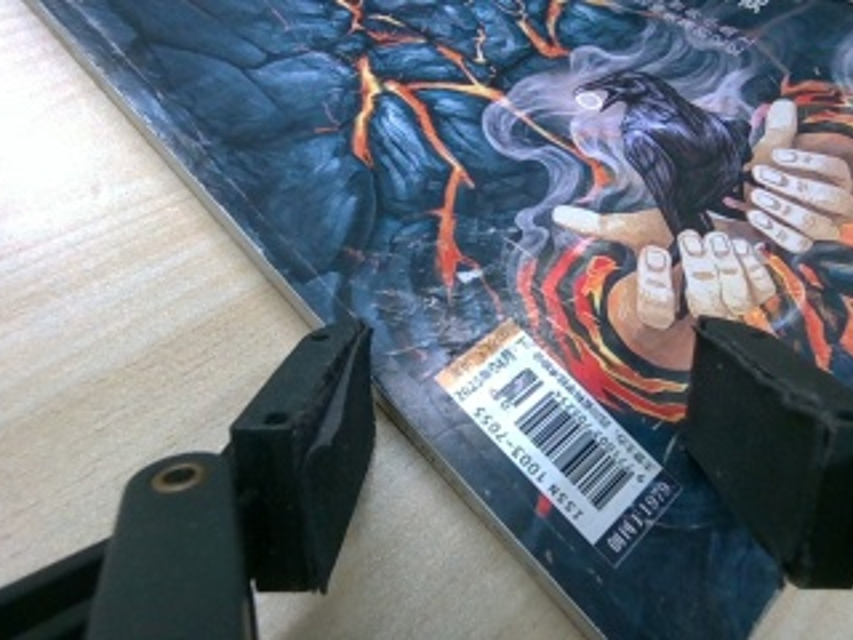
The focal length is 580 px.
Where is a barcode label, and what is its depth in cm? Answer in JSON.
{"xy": [569, 446], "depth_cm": 9.1}
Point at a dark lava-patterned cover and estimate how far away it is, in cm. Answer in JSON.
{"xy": [387, 132], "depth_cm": 13.3}
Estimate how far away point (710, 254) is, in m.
0.121
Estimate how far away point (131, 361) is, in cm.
11.2
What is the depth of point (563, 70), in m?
0.159
